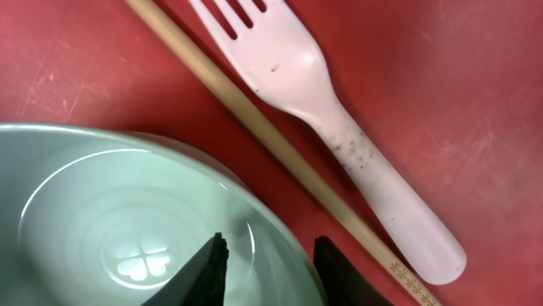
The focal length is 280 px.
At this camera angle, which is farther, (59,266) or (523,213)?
(523,213)

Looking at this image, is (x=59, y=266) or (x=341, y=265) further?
(x=59, y=266)

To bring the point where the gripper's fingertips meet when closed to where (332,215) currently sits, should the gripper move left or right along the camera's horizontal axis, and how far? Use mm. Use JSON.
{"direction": "right", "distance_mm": 26}

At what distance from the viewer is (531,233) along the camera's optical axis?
131 mm

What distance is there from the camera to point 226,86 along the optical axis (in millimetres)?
89

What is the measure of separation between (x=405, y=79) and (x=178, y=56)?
8.1cm

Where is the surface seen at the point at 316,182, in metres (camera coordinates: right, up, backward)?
(0.016, -0.011, -0.102)

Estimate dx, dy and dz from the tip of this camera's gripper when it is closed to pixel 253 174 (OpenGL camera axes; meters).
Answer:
(-0.006, 0.026, -0.009)

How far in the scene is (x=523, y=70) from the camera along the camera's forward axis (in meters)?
0.107

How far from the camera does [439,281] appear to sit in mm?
120

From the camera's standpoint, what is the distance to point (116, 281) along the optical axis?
10.6 cm

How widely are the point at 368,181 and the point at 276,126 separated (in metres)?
0.041

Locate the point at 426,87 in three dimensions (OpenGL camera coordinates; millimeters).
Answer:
(59, 25, -104)

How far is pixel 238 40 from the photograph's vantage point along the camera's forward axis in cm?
8.6

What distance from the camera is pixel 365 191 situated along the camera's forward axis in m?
0.105

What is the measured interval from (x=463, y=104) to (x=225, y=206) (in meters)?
0.101

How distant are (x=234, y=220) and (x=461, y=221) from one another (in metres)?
0.103

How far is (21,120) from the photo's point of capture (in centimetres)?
8.9

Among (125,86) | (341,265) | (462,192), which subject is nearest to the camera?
(341,265)

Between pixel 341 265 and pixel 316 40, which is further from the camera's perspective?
pixel 316 40

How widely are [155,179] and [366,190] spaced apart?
0.251 feet

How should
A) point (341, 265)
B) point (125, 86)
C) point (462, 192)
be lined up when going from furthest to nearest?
point (462, 192) → point (125, 86) → point (341, 265)

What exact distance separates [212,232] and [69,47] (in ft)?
0.252

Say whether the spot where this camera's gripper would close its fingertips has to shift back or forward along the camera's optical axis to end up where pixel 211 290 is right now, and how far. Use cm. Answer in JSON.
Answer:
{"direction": "back", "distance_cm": 2.0}

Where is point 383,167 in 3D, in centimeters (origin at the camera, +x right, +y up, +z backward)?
(4.2, -0.5, -10.3)

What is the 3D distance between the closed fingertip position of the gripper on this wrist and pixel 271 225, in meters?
0.010

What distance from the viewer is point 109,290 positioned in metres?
0.107
